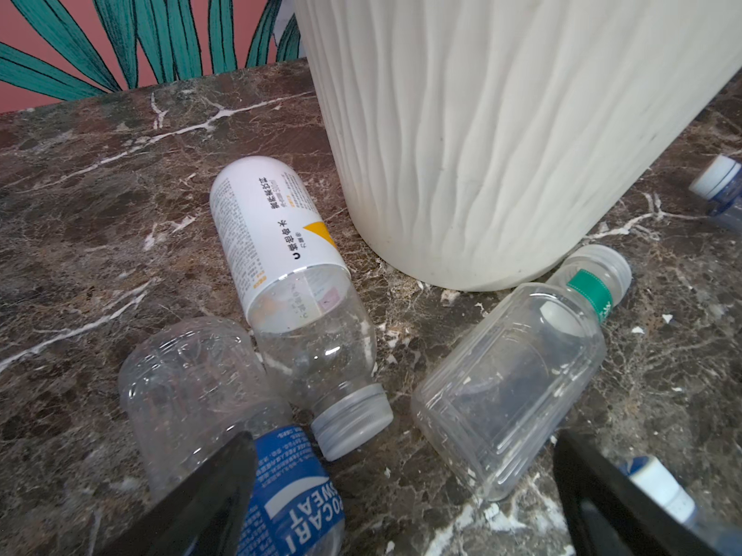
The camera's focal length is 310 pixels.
Turn the picture a quarter turn counterclockwise: would the blue Pocari bottle seen at (650, 476) be below or above the white-labelled bottle seen at (304, 309)?
Answer: above
Setting something down next to the blue Pocari bottle seen at (650, 476) but not between the white-labelled bottle seen at (304, 309) and the blue Pocari bottle seen at (650, 476), which side of the blue Pocari bottle seen at (650, 476) should it go, left or right?
Answer: right
